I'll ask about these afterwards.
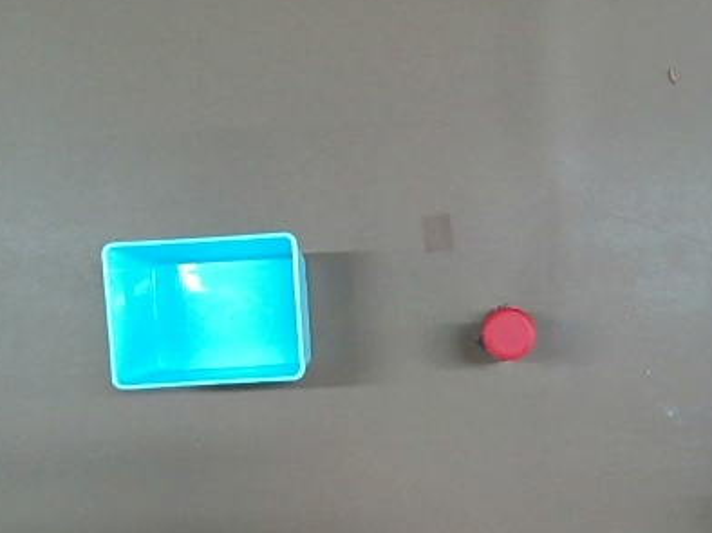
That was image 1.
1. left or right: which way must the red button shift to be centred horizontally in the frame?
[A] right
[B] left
B
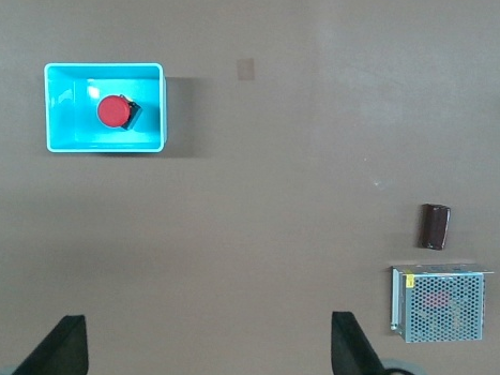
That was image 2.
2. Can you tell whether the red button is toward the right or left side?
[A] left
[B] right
A
